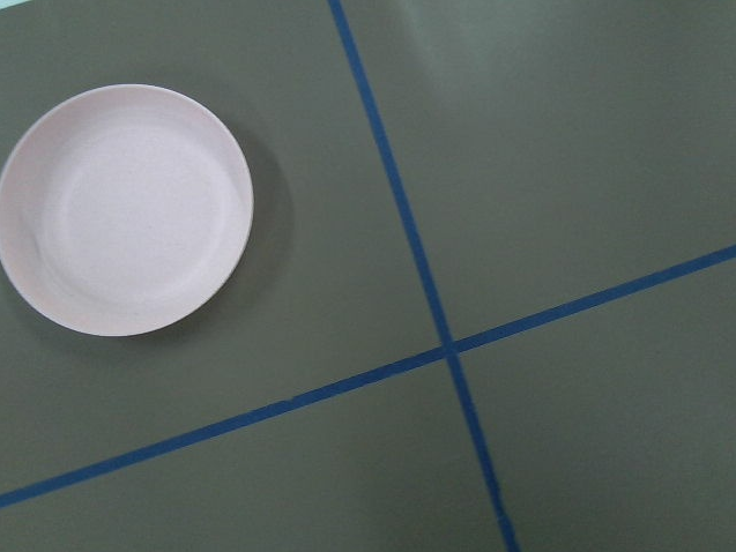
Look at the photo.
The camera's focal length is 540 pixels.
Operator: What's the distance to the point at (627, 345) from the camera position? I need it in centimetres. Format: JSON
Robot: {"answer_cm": 44}
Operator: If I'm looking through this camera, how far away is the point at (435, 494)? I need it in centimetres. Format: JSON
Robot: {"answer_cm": 43}
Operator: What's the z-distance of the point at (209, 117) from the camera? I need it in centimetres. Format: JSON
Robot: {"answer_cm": 43}
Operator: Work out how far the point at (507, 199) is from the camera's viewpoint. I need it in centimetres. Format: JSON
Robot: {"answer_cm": 45}
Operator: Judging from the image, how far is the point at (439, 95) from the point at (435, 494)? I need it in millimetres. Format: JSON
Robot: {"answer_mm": 331}
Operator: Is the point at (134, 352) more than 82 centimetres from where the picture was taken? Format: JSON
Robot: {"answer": false}
